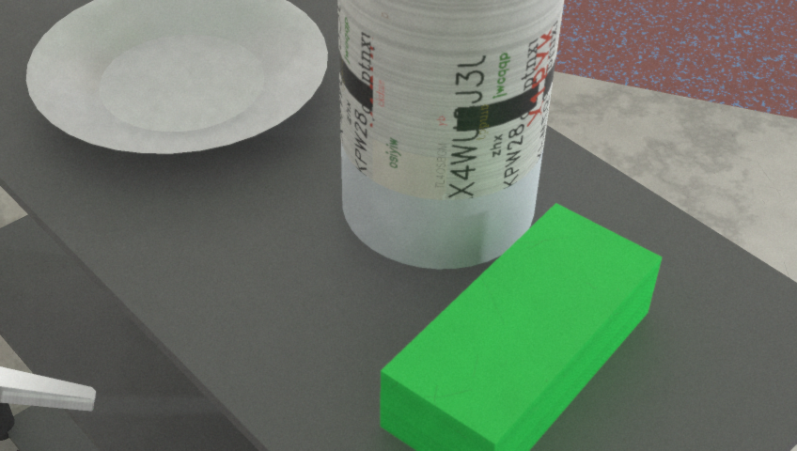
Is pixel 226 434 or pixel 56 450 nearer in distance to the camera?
pixel 226 434

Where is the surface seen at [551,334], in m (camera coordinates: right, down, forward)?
(0.056, 0.040, 0.411)

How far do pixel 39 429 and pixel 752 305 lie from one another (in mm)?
577

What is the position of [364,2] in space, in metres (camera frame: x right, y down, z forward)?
(-0.012, -0.081, 0.406)

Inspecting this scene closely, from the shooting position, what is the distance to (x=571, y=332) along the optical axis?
1.352 ft

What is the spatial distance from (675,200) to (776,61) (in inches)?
53.21

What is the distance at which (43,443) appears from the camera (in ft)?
2.745

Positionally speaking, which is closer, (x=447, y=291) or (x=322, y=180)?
(x=447, y=291)

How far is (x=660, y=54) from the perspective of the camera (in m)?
2.281

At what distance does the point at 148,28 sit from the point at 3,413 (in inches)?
14.75

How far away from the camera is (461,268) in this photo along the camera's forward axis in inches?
18.93

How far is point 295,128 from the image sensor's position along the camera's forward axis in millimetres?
548

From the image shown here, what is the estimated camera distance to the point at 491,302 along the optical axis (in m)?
0.422

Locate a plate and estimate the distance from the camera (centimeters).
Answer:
(176, 71), 57.3 centimeters

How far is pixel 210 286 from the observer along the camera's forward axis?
470 mm

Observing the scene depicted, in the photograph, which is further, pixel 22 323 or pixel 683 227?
pixel 22 323

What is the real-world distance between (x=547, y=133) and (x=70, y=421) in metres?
0.483

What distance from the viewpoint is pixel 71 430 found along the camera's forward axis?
845mm
